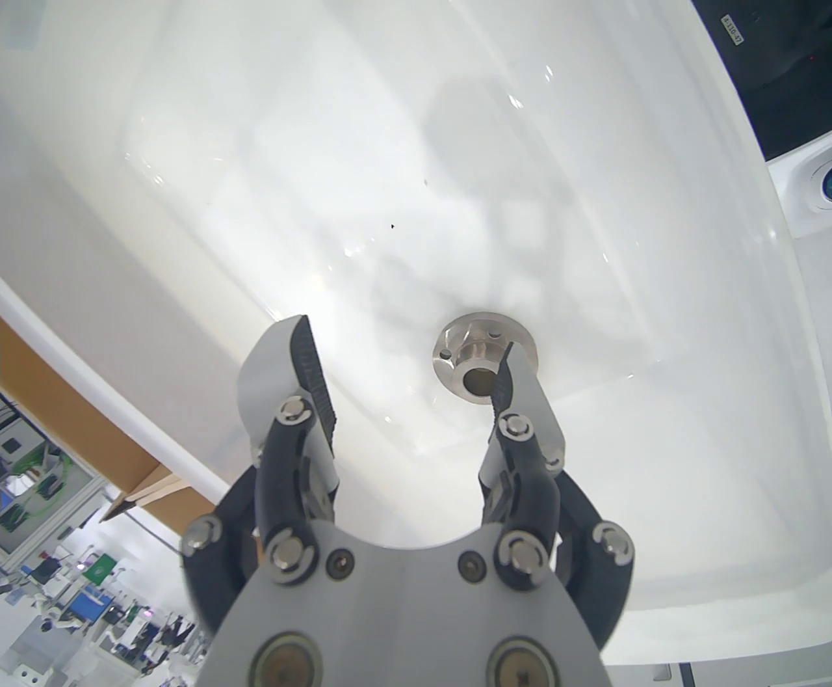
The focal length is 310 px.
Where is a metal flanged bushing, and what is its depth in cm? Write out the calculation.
Position in the image: (469, 349)
Opposite edges: (441, 381), (523, 327)
Span in the image = √((523 − 441)² + (381 − 327)²) = 98 px
Real span ≈ 5.0 cm
Distance = focal length × real span / span in the image = 310 × 5.0 / 98 = 15.8 cm
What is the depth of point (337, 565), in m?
0.061
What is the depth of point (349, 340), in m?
0.193
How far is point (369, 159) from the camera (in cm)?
13.7
